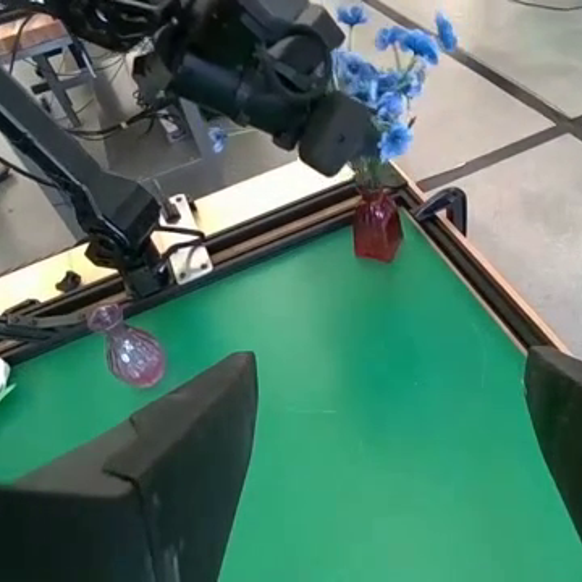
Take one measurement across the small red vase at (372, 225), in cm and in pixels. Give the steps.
Physical size ≈ 5.7 cm
Edges: (353, 225), (400, 225)
Size in the image = 400 - 353 = 47 px
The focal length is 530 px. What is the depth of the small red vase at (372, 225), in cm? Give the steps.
Distance = focal length × physical size / size in the image = 530 × 5.7 / 47 = 64.3 cm
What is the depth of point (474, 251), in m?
0.659
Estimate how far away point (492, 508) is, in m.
0.467
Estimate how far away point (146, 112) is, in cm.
237.4
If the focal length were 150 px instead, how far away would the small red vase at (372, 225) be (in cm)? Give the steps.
Distance = focal length × physical size / size in the image = 150 × 5.7 / 47 = 18.2 cm
